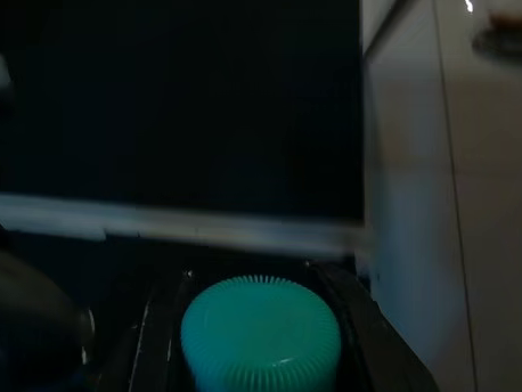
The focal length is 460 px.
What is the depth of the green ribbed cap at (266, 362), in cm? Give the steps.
True size ~ 2.4 cm
Endpoints: (187, 362), (336, 362)
Size in pixels = 336 - 187 = 149 px
Depth = focal length * true size / size in pixels = 460 * 2.4 / 149 = 7.4 cm
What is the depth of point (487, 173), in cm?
91.8
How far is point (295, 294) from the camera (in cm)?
8.4
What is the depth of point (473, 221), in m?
0.884
